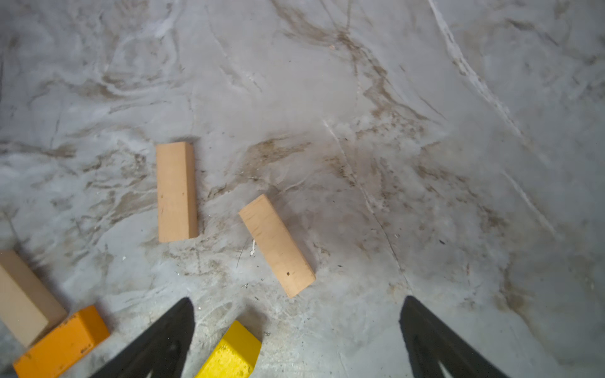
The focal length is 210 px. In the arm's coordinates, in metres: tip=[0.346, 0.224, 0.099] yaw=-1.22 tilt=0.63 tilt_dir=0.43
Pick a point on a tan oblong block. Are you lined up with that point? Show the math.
Tan oblong block: at (276, 245)
Going straight down, the gripper lands at: (300, 274)
Error right in the image ≈ -0.019 m
Error up in the image ≈ 0.021 m
Image right, in the arm's axes = (cos(yaw), sin(yaw)) = (cos(-1.22), sin(-1.22)) = (0.344, -0.939)
Image up, in the arm's axes = (-sin(yaw), cos(yaw)) = (0.939, 0.344)
Move = error right * image right + error up * image up = -0.019 * (0.344, -0.939) + 0.021 * (0.939, 0.344) = (0.013, 0.025) m
Target = tip + move = (0.346, 0.224) + (0.013, 0.025) = (0.359, 0.249) m
Distance to move = sqrt(0.013^2 + 0.025^2) = 0.028 m
Lined up (within 0.02 m)? 0.028 >= 0.02, so no
